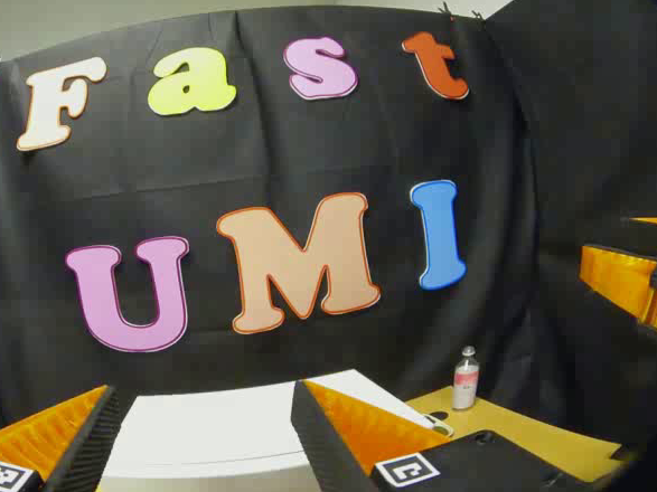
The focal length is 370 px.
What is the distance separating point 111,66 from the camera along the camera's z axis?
722mm

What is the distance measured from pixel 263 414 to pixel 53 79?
1.040 meters

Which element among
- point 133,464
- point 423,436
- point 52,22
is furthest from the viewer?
point 52,22

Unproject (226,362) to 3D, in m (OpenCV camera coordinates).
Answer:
(-0.207, 0.296, 0.730)

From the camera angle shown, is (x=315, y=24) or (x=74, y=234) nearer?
(x=74, y=234)

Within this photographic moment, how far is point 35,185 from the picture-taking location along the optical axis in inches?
25.01

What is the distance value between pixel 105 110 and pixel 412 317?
958 millimetres

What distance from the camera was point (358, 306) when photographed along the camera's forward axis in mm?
811

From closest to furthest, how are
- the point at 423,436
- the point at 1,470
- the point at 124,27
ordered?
the point at 1,470 < the point at 423,436 < the point at 124,27

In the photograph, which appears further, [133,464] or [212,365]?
[212,365]

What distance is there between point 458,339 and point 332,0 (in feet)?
7.064

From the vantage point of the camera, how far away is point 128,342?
677mm

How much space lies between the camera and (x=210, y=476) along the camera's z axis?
0.952 ft

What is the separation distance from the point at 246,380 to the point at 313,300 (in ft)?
0.835

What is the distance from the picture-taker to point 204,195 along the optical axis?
74.3cm

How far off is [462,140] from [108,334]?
106.6 centimetres

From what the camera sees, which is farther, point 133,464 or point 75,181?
point 75,181

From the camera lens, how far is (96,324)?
66.0 centimetres

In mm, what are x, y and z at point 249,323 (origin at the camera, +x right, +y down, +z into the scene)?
(-163, 191, 741)

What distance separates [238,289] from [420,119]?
68.5 cm

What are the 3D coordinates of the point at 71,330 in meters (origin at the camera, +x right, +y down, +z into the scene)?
(-0.562, 0.236, 0.637)

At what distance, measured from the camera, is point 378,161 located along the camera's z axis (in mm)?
859

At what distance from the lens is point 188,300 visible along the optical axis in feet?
2.345
